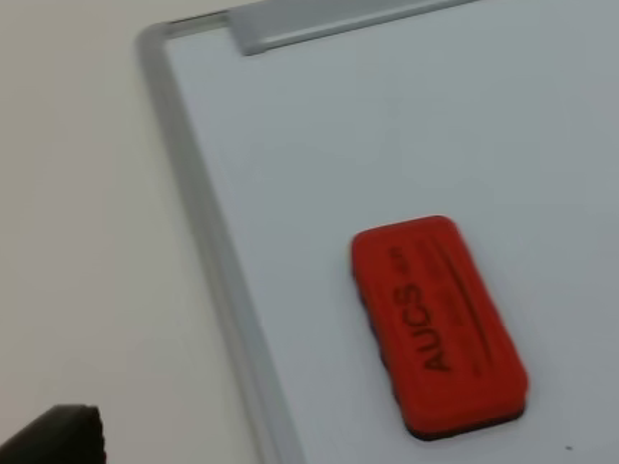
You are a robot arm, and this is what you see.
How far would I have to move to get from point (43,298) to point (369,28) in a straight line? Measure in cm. About 27.2 cm.
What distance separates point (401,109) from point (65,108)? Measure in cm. Close to 20.7 cm.
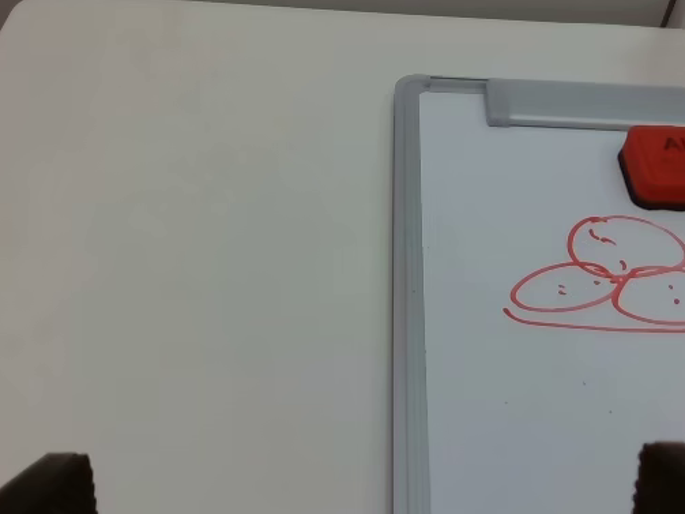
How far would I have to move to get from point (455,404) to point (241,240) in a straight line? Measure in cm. About 16.0 cm.
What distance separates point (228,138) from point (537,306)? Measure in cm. Close to 22.9 cm.
